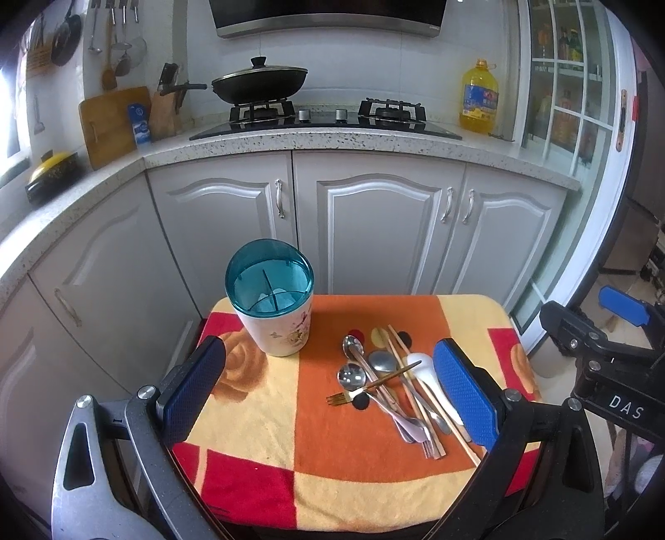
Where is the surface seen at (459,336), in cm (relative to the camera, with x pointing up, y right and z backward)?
(-11.3, 22.9, -40.0)

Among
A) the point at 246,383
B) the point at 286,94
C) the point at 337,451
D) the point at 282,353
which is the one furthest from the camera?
the point at 286,94

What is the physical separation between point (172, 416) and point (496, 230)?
852mm

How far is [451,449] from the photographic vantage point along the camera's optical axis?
252 millimetres

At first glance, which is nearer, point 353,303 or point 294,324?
point 294,324

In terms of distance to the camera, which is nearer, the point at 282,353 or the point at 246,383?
the point at 246,383

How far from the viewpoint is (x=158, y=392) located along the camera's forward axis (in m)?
0.07

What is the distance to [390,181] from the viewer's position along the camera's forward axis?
600 mm

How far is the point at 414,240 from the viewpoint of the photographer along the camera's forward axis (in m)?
0.71

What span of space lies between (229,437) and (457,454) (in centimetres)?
30.7

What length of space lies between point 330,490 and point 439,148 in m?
0.67

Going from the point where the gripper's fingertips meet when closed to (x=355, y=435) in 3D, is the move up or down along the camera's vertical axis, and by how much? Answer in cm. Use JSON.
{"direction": "down", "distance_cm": 17.8}

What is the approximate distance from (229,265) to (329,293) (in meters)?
0.54

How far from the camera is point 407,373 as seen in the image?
1.144 ft

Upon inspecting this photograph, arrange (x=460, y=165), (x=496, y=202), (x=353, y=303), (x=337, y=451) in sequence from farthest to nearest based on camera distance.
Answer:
(x=496, y=202) > (x=460, y=165) > (x=353, y=303) > (x=337, y=451)

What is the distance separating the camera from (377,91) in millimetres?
875

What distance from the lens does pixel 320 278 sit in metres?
0.82

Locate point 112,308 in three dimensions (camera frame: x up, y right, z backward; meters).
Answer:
(-0.095, -0.553, -0.478)

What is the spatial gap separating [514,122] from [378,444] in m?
1.36

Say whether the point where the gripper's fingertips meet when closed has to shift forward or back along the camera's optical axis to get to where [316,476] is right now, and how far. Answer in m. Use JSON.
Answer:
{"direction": "forward", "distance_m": 0.107}

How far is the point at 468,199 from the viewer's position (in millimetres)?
608

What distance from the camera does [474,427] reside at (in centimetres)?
6.7

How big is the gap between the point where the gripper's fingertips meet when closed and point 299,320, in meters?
0.20

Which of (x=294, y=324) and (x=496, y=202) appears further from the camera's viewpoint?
(x=496, y=202)

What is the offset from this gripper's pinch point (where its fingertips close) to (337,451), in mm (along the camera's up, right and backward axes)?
(-192, 11, -135)

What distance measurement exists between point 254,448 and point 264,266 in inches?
10.44

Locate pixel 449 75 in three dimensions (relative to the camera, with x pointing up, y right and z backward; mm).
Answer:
(854, 523, -776)
